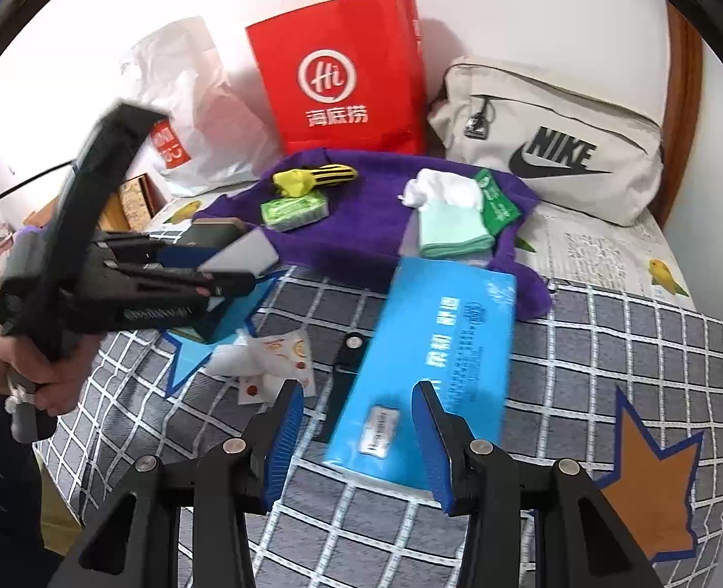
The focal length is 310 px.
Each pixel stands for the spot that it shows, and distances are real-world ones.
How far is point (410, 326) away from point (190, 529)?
9.01 inches

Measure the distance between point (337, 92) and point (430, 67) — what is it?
0.177m

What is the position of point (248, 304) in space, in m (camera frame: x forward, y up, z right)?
(0.297, -0.010, -0.115)

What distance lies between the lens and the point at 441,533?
141mm

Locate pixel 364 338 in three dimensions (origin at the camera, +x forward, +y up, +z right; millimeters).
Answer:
(250, -37, 3)

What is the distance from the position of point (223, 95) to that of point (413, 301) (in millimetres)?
455

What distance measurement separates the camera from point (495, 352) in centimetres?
16.1

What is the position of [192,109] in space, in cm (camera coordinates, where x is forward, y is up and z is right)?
(34.5, 28.2, -25.1)

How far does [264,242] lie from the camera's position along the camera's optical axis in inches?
8.87

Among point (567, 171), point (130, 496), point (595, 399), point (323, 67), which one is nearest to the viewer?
point (130, 496)

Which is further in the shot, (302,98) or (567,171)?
(302,98)

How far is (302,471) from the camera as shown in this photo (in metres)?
0.182

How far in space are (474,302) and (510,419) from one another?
3.57 inches

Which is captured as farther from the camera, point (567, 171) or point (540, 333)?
point (567, 171)

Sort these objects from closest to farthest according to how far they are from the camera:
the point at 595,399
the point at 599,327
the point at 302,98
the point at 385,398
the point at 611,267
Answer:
the point at 385,398 < the point at 595,399 < the point at 599,327 < the point at 611,267 < the point at 302,98

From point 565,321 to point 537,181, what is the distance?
0.201 meters

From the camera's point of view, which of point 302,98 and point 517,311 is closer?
point 517,311

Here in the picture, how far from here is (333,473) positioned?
7.07 inches

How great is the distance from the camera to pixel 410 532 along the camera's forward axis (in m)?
0.145

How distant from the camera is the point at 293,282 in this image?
30.4 centimetres

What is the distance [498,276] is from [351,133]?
0.330 meters

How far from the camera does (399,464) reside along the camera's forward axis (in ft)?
0.432

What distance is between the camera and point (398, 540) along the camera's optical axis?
0.143 m
